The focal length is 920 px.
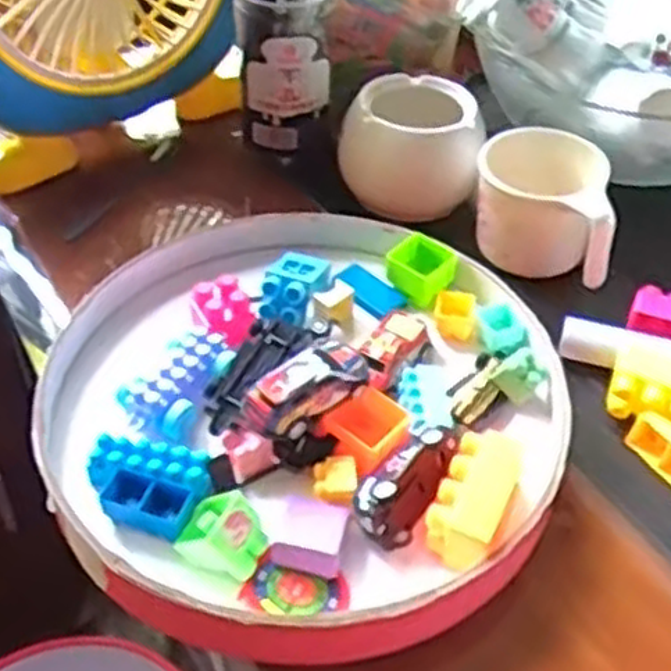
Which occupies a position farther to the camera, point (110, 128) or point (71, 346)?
point (110, 128)

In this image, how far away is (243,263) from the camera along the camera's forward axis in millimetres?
559

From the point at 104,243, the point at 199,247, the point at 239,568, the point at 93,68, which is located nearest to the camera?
the point at 239,568

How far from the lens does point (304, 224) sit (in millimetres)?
544

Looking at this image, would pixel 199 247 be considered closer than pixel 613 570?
No

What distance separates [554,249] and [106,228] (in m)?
0.317

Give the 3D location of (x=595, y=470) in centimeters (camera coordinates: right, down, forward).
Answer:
(12.9, 6.6, 48.4)

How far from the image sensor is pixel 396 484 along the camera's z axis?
417 millimetres

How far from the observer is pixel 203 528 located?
1.346 ft

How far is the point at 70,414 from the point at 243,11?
0.283 m

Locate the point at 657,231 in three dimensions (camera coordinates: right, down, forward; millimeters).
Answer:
(227, -75, 668)

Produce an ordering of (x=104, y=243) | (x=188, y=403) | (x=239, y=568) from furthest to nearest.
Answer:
1. (x=104, y=243)
2. (x=188, y=403)
3. (x=239, y=568)

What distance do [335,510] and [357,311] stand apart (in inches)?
5.56

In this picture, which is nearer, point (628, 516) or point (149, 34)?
point (628, 516)

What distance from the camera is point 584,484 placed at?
0.474 m

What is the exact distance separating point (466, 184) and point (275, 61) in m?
0.148

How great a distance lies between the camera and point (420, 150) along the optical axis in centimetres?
58.8

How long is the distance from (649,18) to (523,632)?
425mm

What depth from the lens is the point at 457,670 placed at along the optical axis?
409 millimetres

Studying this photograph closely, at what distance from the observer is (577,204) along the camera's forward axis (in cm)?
54.5

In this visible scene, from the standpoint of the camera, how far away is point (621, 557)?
0.437 meters

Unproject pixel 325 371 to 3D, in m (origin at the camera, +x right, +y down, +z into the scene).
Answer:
(-0.005, 0.016, 0.437)

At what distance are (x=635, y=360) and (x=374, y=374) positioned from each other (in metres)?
0.145
